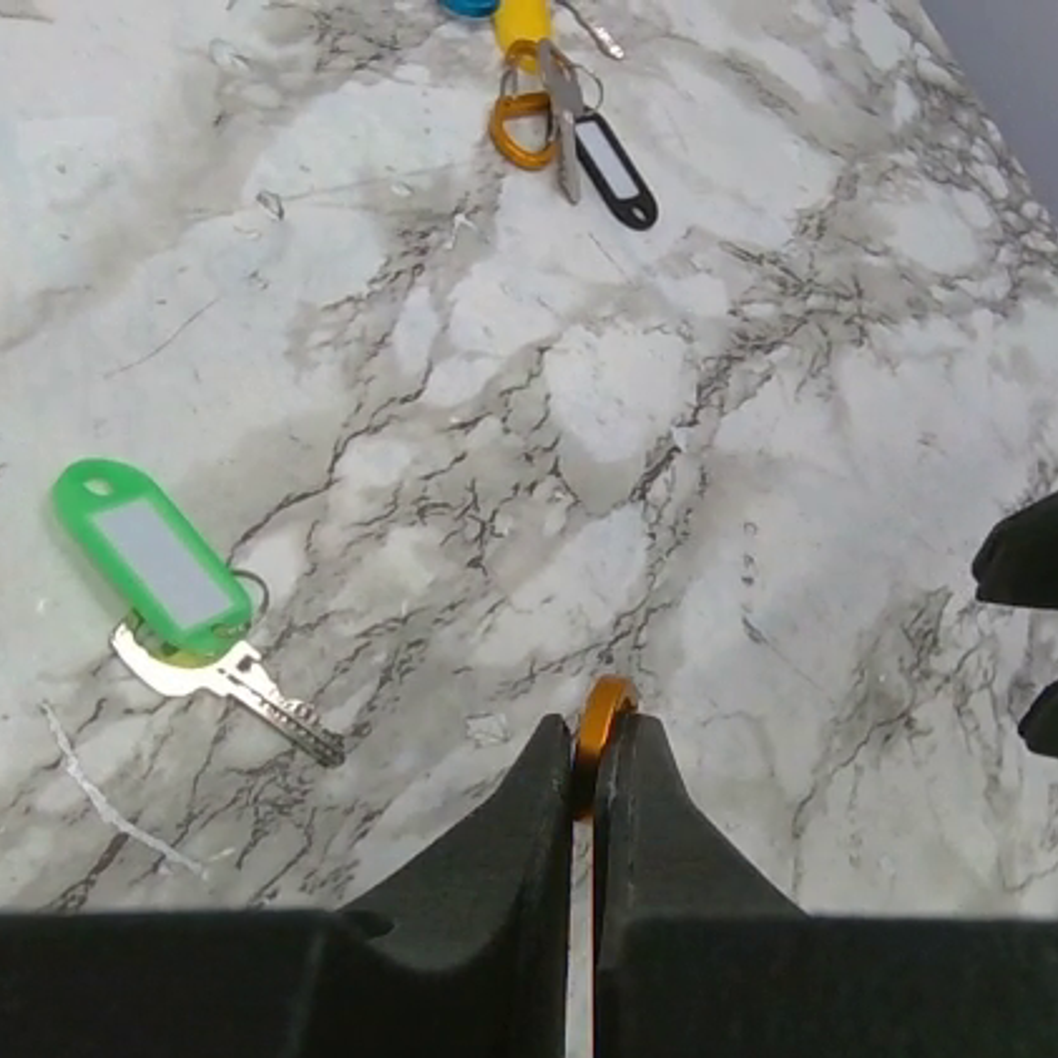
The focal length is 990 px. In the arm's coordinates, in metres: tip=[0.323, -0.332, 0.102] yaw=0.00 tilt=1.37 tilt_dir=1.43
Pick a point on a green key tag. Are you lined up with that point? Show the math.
Green key tag: pixel (152, 554)
Where the gripper would land if lowered straight down: (377, 846)
Offset right in the image ≈ -0.057 m
Offset up in the image ≈ 0.050 m
Image right, in the arm's axes = (cos(yaw), sin(yaw)) = (cos(0.00), sin(0.00)) = (1.000, 0.000)
Image up, in the arm's axes = (-sin(yaw), cos(yaw)) = (0.000, 1.000)
Move = offset right · image right + offset up · image up = -0.057 · (1.000, 0.000) + 0.050 · (0.000, 1.000) = (-0.057, 0.050) m
Target = tip + move = (0.323, -0.332) + (-0.057, 0.050) = (0.266, -0.282) m
Distance to move = √((-0.057)² + 0.050²) = 0.076 m
Lined up (within 0.02 m)? 0.076 ≥ 0.02, so no
